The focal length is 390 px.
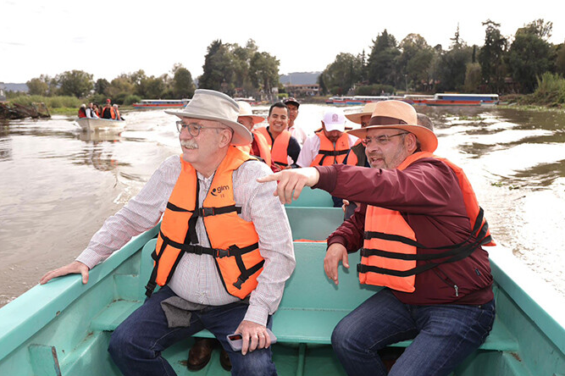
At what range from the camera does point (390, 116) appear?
1.85m

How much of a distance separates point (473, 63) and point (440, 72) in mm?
5885

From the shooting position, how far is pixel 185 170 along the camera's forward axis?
1956 mm

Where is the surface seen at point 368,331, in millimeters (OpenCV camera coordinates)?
(374, 627, 1716)

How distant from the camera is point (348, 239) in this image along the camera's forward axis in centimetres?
205

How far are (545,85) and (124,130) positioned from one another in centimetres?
3055

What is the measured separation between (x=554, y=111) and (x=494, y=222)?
23896mm

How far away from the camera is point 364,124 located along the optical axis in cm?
374

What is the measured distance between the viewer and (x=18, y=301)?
1586mm

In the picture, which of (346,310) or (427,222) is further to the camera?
(346,310)

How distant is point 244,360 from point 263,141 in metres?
3.16

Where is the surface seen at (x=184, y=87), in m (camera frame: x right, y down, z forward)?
(-17.11, -17.48, 69.04)

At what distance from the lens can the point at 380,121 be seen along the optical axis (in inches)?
73.5

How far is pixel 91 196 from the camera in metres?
8.12

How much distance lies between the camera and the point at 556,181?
8260 mm

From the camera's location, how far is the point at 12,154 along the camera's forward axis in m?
13.6

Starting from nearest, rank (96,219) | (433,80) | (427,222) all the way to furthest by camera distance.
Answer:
(427,222), (96,219), (433,80)

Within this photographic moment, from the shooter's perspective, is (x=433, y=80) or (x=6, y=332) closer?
(x=6, y=332)

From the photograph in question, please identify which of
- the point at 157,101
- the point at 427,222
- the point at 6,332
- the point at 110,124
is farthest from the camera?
the point at 157,101

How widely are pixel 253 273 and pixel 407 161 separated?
0.87 metres

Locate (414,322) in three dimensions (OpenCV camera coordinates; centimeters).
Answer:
(60, 61, 178)

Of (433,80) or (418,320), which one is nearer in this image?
(418,320)

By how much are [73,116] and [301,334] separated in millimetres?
39845
